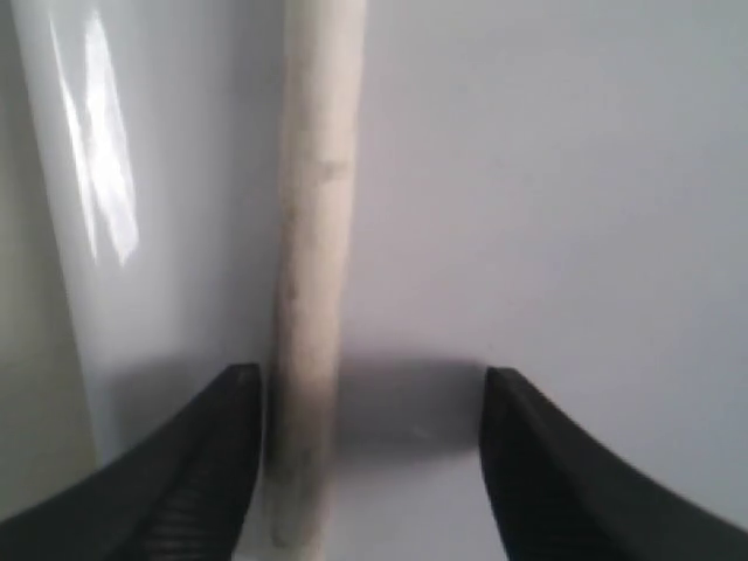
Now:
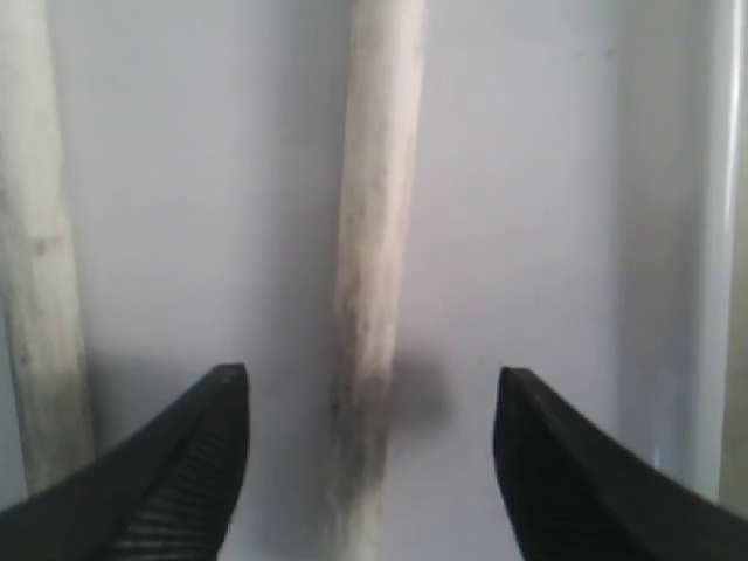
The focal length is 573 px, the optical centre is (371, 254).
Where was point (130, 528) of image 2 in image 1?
on the gripper
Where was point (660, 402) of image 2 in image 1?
out of view
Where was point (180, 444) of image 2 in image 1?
on the gripper
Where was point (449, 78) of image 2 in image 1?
out of view
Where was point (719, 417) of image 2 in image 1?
out of view
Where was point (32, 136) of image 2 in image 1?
[320, 63]
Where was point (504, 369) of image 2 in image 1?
on the gripper
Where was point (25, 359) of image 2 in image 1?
[288, 303]
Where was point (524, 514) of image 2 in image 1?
on the gripper
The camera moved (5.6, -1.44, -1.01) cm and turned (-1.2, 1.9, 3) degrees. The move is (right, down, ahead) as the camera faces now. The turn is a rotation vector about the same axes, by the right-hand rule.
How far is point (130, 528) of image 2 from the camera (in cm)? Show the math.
In image 1: it moves with the camera, so can't triangulate
Depth by eye ≈ 6.4 cm
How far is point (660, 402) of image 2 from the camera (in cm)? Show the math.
In image 1: out of view, so can't triangulate
Depth by eye ≈ 13.3 cm
